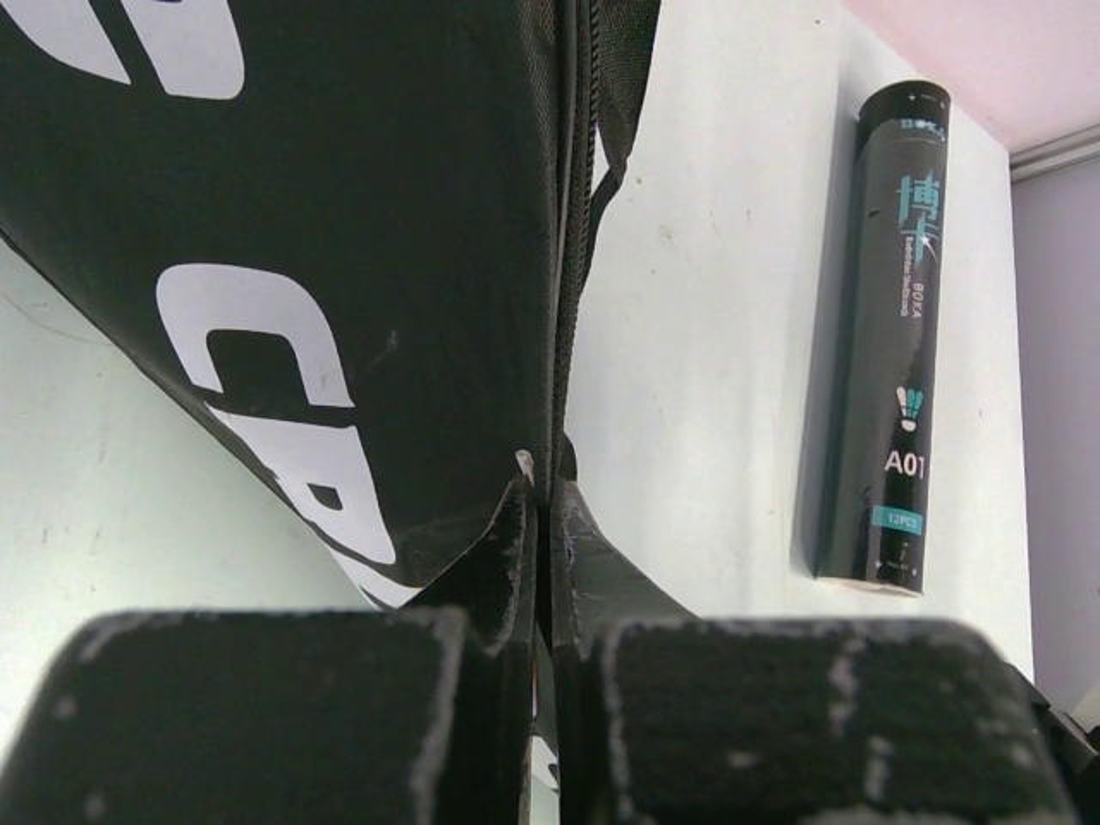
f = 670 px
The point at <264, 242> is 4.2 inches above the work surface.
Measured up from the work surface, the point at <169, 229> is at 3.4 inches.
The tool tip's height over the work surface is 6.1 inches.
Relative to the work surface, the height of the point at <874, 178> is 1.2 inches.
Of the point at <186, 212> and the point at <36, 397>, the point at <36, 397> is lower.
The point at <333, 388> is 3.6 inches above the work surface.
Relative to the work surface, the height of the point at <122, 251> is 2.6 inches.
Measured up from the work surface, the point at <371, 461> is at 3.3 inches.
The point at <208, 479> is 0.0 inches above the work surface.
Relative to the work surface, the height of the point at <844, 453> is 0.9 inches.
